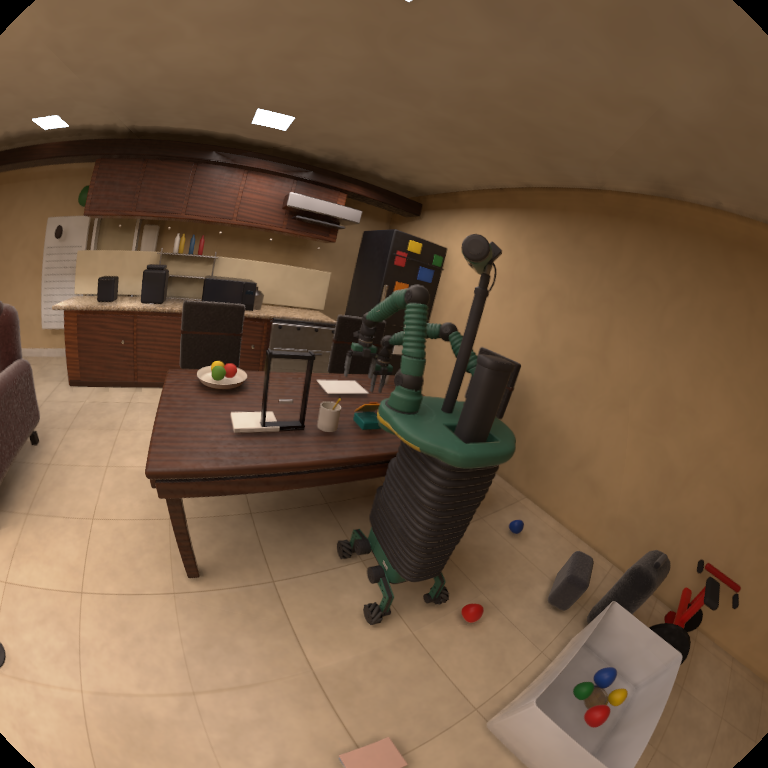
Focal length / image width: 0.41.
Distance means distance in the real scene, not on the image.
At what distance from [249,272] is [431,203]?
8.653 ft

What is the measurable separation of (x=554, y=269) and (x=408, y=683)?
10.432 ft

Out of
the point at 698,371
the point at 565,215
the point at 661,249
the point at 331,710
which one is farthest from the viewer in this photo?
the point at 565,215

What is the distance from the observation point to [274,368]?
346.9cm

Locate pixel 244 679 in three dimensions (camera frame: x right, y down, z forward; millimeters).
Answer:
(-591, 1251, 803)

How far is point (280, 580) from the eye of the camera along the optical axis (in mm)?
1391

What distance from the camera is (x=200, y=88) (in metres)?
1.37

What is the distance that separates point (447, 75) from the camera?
3.906 ft

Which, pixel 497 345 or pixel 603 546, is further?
pixel 497 345

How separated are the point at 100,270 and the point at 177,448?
3385 millimetres

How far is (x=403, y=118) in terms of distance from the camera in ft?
6.15

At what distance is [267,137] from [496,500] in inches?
172.56

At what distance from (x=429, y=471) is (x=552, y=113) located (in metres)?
2.20

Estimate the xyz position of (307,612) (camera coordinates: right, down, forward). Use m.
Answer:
(-0.385, 1.149, 1.249)

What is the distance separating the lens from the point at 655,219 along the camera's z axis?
155.6cm

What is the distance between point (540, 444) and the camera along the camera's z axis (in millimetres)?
2585

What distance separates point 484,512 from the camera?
235.5cm

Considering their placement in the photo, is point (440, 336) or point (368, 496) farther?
point (368, 496)

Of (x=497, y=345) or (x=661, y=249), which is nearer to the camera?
(x=661, y=249)

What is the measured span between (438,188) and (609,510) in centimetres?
406.7

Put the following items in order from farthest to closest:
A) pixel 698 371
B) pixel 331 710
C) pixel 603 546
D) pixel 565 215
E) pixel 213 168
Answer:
pixel 213 168, pixel 565 215, pixel 603 546, pixel 698 371, pixel 331 710

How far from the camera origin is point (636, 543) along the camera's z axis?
168.5 cm

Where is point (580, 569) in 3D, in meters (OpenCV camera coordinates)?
(1.219, 1.151, 1.432)
